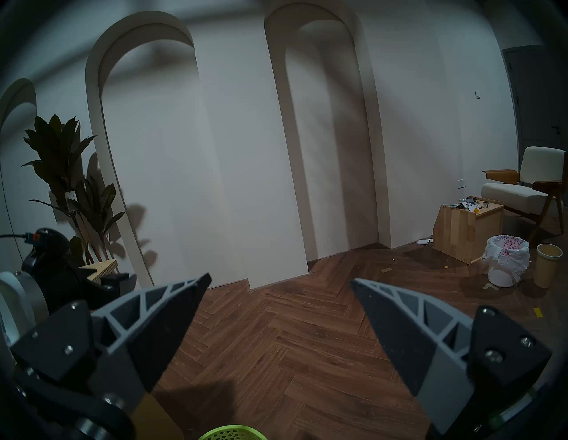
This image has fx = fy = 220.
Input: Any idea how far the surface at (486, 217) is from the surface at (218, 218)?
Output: 1.98 meters
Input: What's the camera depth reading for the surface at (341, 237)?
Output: 1.98 meters
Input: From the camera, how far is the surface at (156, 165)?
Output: 1.54 meters
